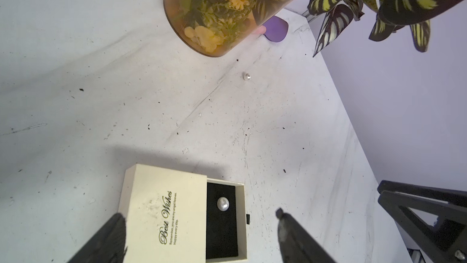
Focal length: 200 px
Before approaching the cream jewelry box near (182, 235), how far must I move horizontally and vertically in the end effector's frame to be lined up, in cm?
2.0 left, then 9.3 down
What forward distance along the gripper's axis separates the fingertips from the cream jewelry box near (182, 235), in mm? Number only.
56
